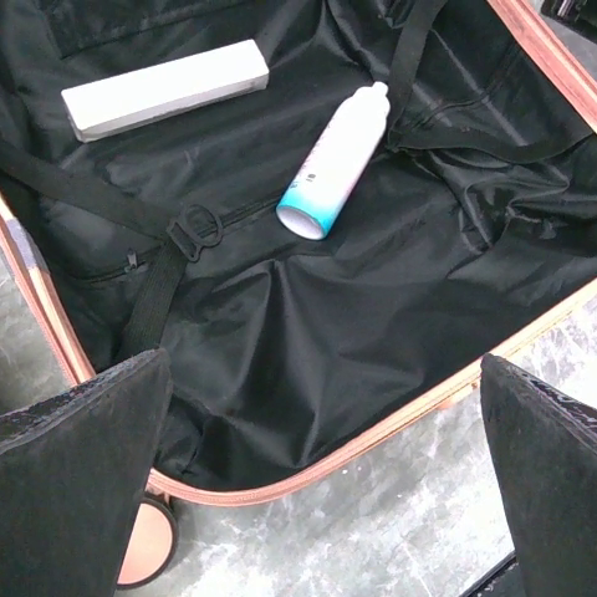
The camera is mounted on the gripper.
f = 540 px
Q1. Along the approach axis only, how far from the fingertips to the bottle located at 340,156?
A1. 0.282 m.

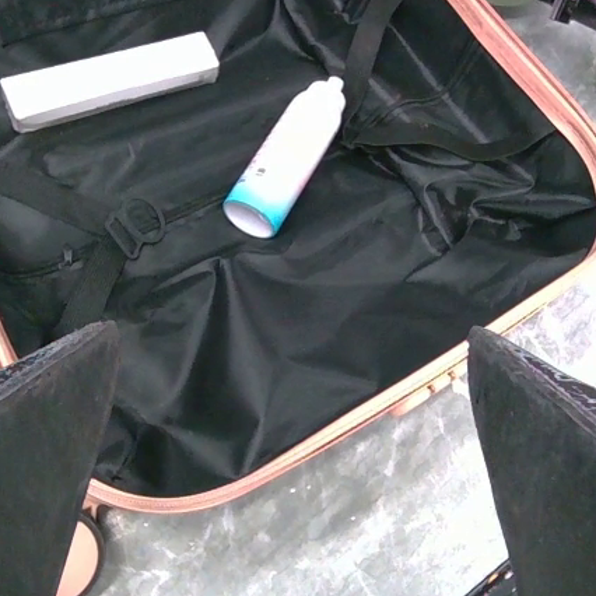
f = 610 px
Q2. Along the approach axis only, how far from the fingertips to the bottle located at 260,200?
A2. 0.231 m.

